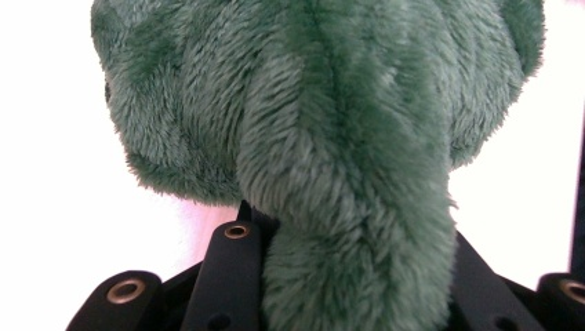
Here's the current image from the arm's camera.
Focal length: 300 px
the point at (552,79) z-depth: 22.4 centimetres
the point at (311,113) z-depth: 6.4 centimetres
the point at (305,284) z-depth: 6.1 centimetres
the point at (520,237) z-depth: 19.7 centimetres
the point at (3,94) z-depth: 19.4 centimetres
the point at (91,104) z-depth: 19.6 centimetres
